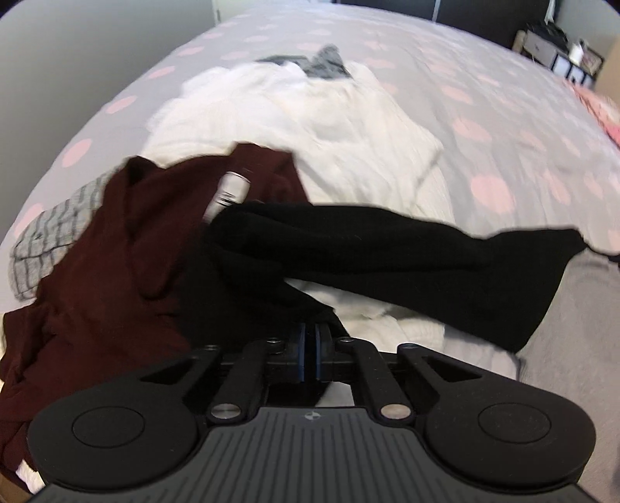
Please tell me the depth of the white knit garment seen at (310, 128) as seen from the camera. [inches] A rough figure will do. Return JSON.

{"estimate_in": 10}

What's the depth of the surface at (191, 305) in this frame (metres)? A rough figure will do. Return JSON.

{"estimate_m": 0.17}

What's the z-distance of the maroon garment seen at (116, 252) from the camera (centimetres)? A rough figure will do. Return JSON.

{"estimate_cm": 18}

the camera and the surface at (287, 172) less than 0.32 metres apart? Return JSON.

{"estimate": true}

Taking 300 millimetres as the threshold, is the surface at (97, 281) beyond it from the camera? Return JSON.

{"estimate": false}

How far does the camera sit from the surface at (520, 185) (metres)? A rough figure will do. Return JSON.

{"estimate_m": 0.34}

